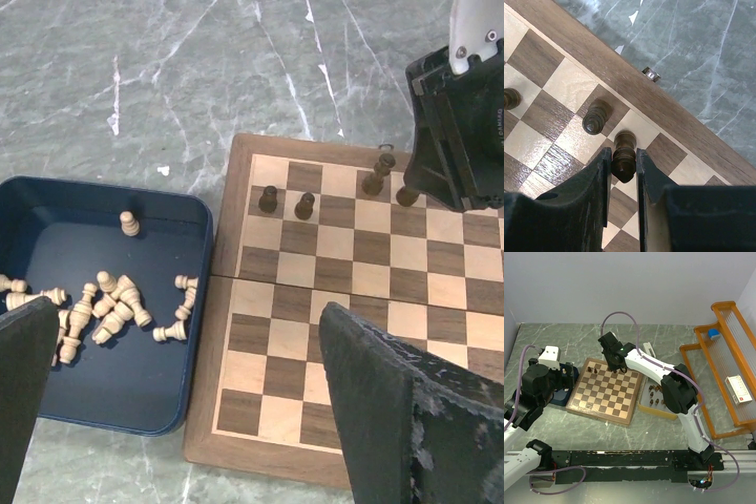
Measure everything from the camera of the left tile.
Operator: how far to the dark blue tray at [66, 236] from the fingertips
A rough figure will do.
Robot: I'd put it at 30 centimeters.
